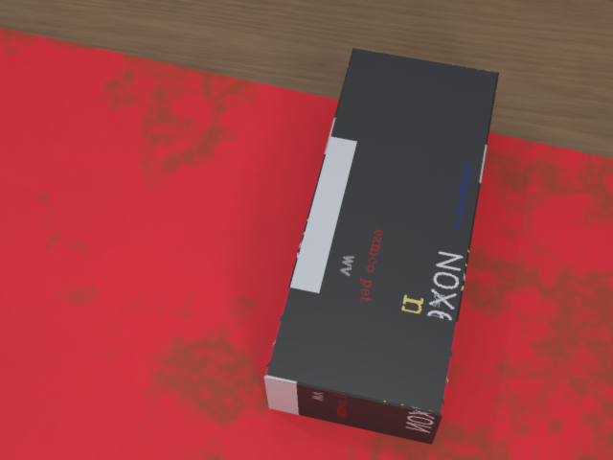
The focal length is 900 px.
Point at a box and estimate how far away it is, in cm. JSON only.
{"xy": [385, 249], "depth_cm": 36.5}
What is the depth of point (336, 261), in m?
0.363
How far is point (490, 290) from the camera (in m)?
0.397
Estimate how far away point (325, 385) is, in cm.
33.7
